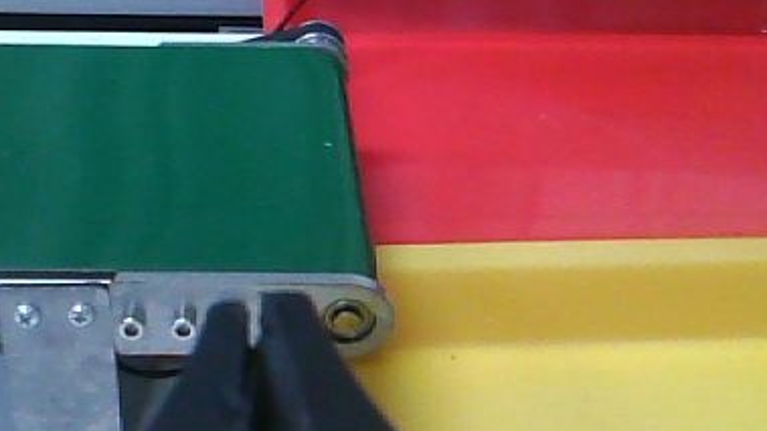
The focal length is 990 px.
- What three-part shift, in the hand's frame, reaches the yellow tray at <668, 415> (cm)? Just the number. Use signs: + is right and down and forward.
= 13.3, 14.1, 17.7
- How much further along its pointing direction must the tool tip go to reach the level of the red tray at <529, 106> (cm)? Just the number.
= 38.9
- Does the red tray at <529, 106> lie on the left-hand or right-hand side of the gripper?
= right
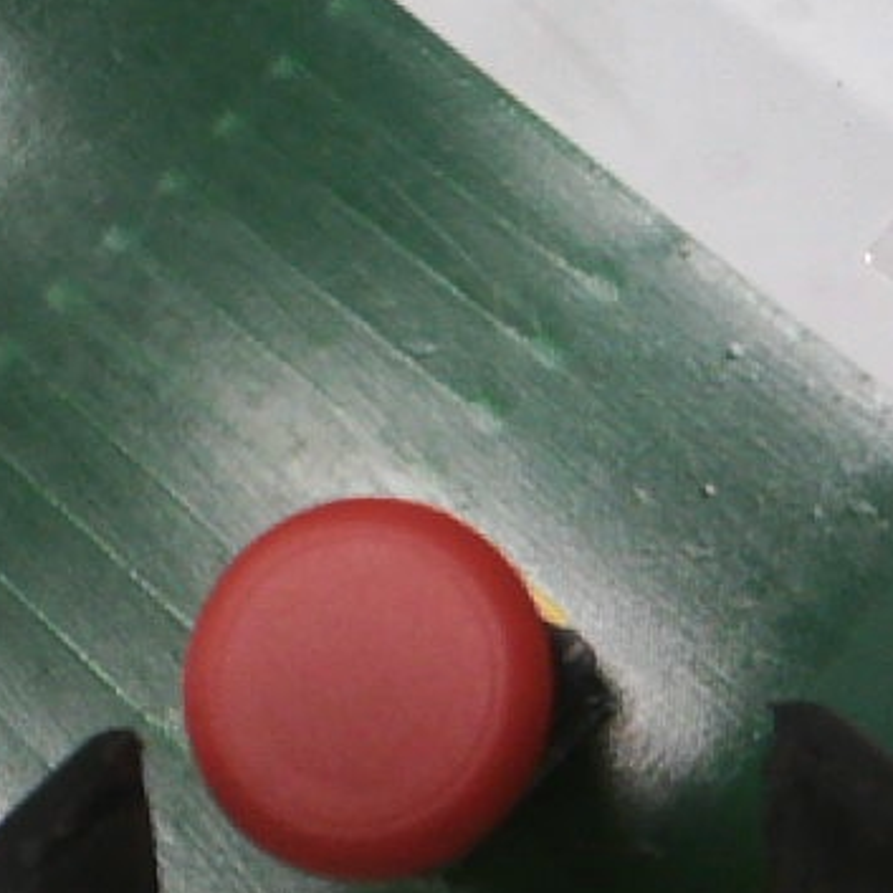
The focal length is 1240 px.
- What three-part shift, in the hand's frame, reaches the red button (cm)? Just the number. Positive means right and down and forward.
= -1.1, -0.6, 1.8
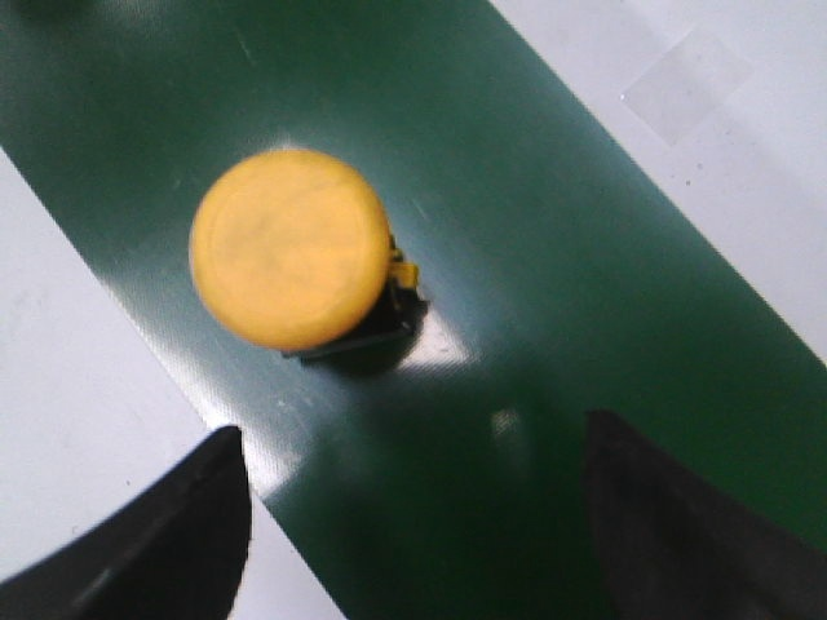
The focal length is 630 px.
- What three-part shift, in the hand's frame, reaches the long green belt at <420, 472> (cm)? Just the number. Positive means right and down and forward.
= 0.0, 4.1, 5.5
